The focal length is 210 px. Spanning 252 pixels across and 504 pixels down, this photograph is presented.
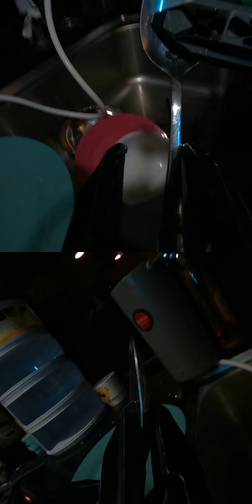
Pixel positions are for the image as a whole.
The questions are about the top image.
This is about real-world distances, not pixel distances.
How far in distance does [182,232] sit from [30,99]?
0.43 m

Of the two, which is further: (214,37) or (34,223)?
(34,223)

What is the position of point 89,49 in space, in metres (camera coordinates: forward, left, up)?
(0.531, 0.090, 0.190)

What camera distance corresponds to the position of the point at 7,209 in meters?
0.21

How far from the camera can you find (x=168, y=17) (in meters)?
0.11

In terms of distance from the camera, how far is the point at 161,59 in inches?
4.81

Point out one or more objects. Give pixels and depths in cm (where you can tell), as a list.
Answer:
- white cord [68, 67]
- spoon handle [175, 126]: 10.9 cm

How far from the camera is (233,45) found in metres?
0.10

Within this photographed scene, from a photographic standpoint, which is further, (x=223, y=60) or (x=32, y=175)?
(x=32, y=175)

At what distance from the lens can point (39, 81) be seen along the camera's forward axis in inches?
17.72

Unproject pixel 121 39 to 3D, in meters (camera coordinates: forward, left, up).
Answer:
(0.601, 0.011, 0.246)

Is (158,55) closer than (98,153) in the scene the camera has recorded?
Yes

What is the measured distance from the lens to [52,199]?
0.20m

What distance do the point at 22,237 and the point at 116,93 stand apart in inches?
19.55

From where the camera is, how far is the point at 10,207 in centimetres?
20.7

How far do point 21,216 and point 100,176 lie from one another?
0.16 m

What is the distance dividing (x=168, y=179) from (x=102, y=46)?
52.6 cm

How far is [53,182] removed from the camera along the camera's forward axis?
0.21 m
